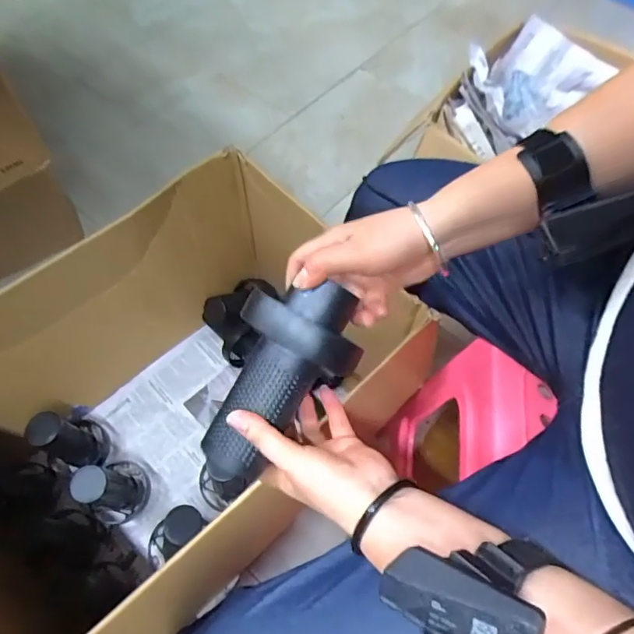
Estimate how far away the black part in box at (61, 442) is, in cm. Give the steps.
Edges: (25, 428), (108, 449)
Physical size ≈ 14.5 cm
Size in the image = √((108 − 25)² + (449 − 428)²) = 86 px
Focal length ≈ 480 px
Depth = focal length × physical size ÷ size in the image = 480 × 14.5 ÷ 86 = 80.9 cm
